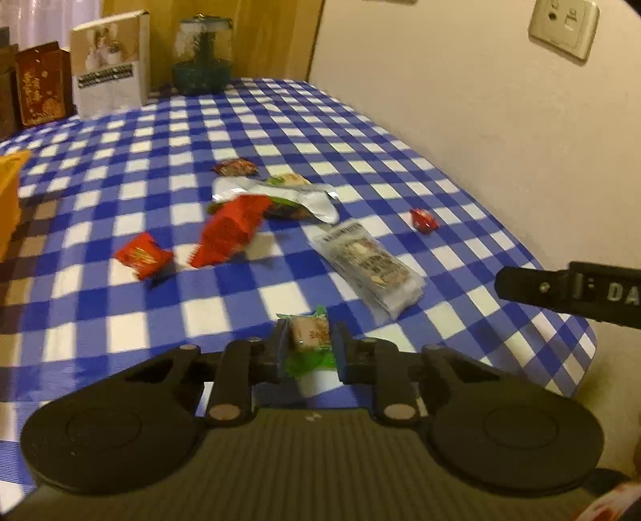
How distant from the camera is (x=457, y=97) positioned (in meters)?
0.353

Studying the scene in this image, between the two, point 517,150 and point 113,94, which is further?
point 113,94

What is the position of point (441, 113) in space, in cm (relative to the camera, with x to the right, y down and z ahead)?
(19.7, -21.1, 38.8)

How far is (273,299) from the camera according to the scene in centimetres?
20.3

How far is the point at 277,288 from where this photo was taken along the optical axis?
21.1 centimetres

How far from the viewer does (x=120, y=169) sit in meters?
0.290

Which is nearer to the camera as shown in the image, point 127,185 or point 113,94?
point 127,185

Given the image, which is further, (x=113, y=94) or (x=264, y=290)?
(x=113, y=94)

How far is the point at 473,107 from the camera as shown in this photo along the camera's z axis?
1.096 feet

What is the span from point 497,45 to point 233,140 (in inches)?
15.21

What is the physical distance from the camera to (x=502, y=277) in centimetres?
14.4

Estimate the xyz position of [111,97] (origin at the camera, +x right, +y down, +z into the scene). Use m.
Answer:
(-0.355, -0.277, 0.390)

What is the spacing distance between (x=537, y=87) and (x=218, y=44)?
53.5 cm

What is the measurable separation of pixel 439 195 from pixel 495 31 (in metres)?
0.255

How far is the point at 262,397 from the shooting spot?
0.151m

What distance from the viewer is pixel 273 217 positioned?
26.8 cm

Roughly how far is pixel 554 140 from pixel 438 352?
13.05 inches

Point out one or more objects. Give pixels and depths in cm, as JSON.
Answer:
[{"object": "small green-wrapped candy", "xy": [310, 336], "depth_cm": 13.4}]
